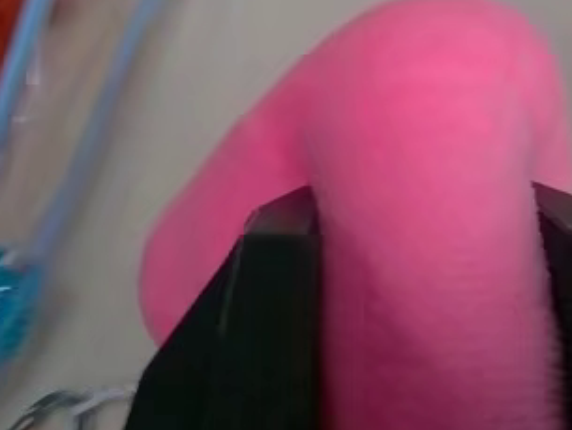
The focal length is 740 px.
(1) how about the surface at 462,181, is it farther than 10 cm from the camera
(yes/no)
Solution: No
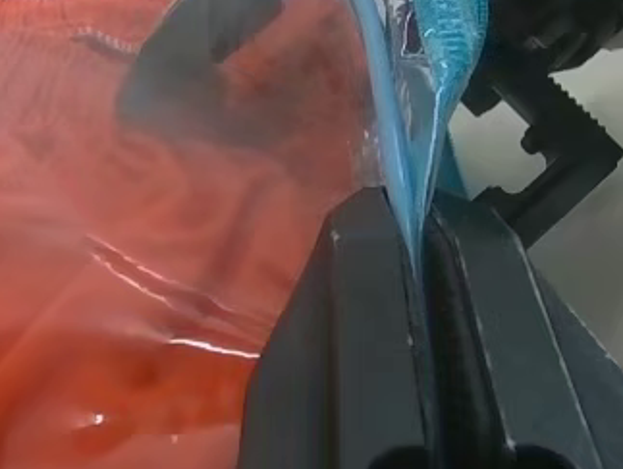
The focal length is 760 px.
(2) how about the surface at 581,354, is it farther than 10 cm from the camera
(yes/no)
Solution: No
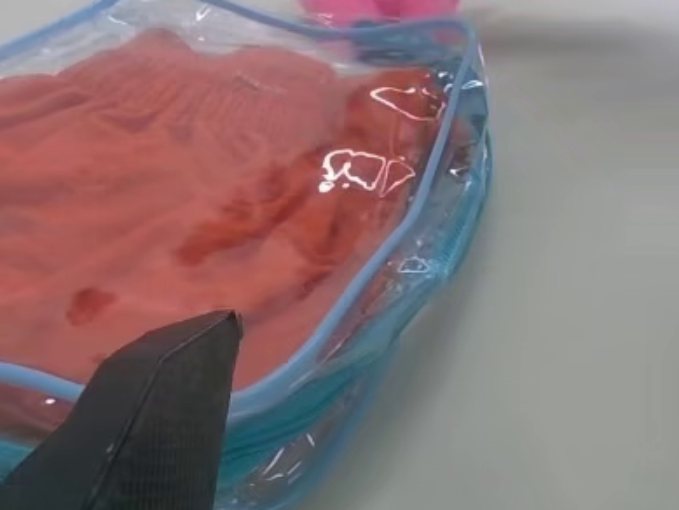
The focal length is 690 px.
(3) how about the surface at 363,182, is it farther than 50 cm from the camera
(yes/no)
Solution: No
